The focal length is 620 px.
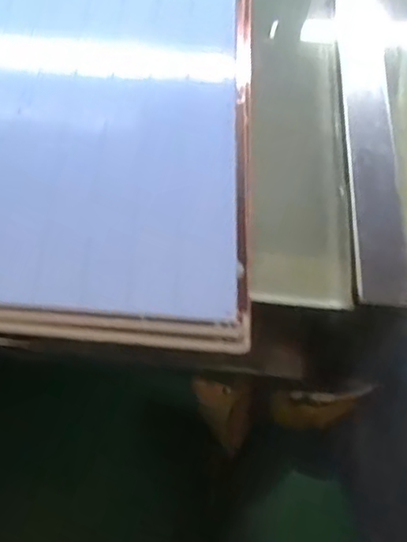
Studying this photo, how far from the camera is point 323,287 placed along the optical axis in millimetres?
364

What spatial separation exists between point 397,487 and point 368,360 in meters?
0.096

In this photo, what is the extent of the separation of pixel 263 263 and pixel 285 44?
61.1cm

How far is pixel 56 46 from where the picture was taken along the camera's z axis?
748mm

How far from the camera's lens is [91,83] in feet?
2.818

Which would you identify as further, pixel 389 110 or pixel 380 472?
pixel 380 472

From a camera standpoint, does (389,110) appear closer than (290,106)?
Yes

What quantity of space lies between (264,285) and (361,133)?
0.444 feet

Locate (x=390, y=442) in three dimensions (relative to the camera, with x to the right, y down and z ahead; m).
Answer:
(0.139, 0.130, 0.499)

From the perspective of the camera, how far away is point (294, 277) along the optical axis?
0.365m

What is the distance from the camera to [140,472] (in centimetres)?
96.1

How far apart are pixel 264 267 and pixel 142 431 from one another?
670mm

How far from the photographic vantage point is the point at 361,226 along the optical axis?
38.4cm

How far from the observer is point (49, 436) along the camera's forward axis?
3.033 ft

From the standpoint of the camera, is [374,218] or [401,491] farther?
[401,491]

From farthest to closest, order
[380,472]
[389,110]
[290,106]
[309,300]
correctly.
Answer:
[290,106] > [380,472] > [389,110] > [309,300]

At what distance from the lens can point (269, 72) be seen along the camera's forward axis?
90.9 centimetres

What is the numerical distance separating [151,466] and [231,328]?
0.691 meters

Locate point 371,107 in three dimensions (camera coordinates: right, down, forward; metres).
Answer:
(0.112, -0.111, 0.444)

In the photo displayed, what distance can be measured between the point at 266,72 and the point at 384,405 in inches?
21.90

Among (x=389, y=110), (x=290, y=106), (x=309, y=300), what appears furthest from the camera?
(x=290, y=106)

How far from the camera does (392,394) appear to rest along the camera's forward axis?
0.515 meters

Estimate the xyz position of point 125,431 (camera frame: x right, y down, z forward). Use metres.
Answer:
(-0.125, 0.251, 0.965)
